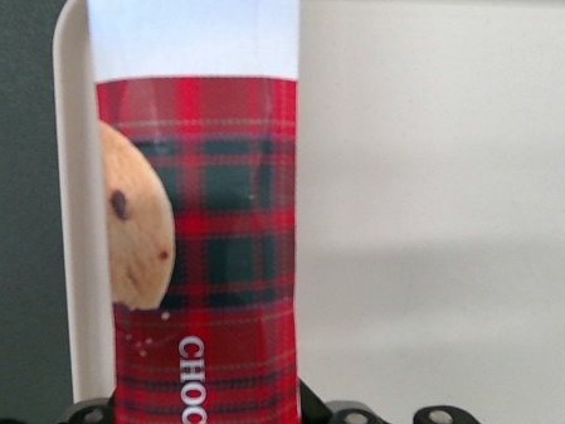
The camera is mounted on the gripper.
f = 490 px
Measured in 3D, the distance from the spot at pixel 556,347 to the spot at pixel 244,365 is twenty-three centimetres.
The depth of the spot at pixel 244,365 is eight centimetres.
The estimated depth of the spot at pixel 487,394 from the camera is twenty-six centimetres.
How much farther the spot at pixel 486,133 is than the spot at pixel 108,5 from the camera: sixteen centimetres.
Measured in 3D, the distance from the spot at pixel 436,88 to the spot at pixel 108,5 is eighteen centimetres.
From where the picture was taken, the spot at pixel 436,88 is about twenty-three centimetres away.
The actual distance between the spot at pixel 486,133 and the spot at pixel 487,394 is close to thirteen centimetres.
